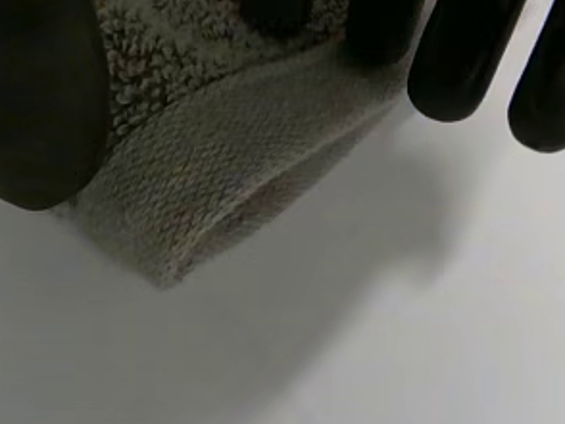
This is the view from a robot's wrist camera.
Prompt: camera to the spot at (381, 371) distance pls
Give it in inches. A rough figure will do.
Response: 6

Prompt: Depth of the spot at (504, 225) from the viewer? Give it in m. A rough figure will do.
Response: 0.19

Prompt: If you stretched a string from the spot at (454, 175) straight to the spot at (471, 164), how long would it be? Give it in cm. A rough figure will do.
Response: 1

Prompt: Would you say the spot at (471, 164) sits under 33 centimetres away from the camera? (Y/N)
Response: Y

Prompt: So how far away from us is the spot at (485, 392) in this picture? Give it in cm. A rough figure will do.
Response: 15

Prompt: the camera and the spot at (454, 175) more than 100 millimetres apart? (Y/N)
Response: Y

